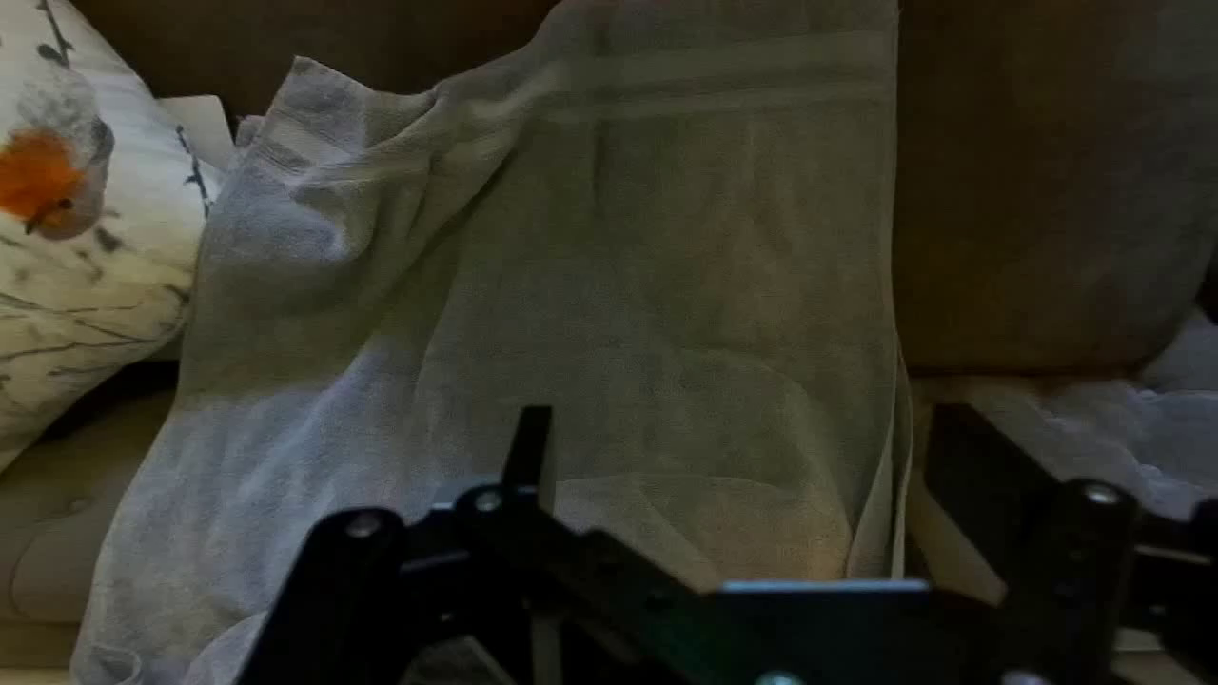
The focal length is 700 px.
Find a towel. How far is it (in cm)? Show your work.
Position in the image: (573, 234)
Edge pixels: (183, 348), (892, 327)
Size in pixels = sqrt((892 - 183)^2 + (348 - 327)^2) = 709 px
Actual size: about 76.2 cm
Distance = focal length * actual size / size in pixels = 700 * 76.2 / 709 = 75.2 cm
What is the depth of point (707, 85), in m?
0.755
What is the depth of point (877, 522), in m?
0.649
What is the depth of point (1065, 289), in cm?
85.8
